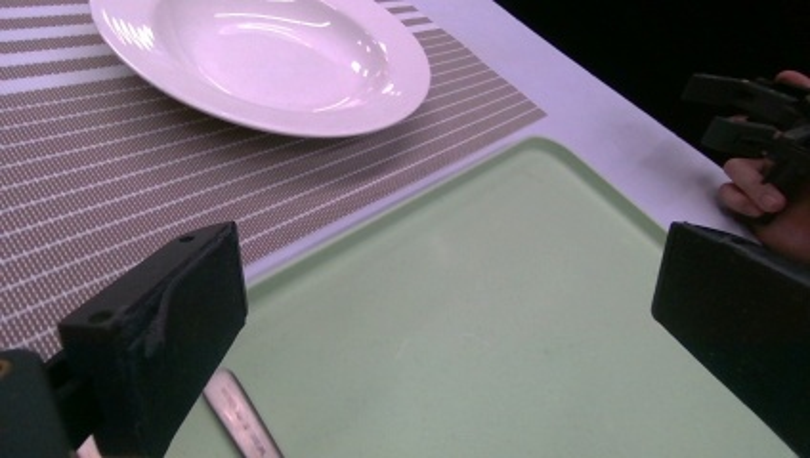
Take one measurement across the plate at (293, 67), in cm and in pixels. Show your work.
True size ≈ 18.8 cm
Edges: (134, 68), (428, 68)
Apparent size = 428 - 134 = 294 px
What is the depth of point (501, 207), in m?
0.292
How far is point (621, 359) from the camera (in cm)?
24.4
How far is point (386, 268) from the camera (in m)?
0.226
